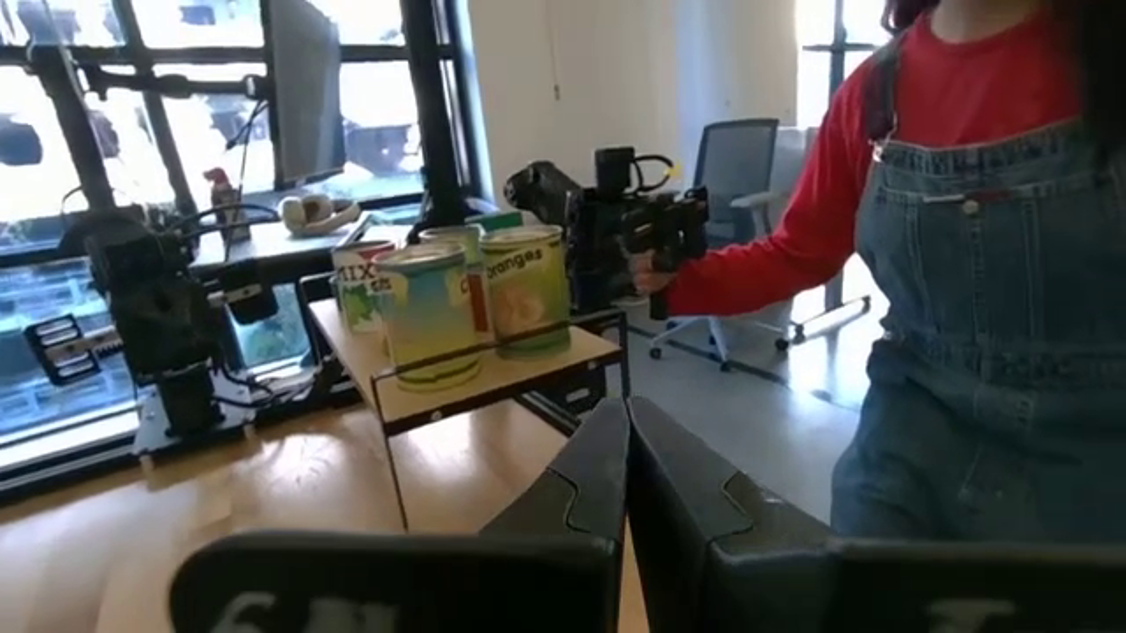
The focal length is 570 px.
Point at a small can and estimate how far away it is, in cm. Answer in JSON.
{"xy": [354, 257], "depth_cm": 55.2}
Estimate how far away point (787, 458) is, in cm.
188.8
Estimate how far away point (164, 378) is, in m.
0.658
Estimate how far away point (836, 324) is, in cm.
290.7
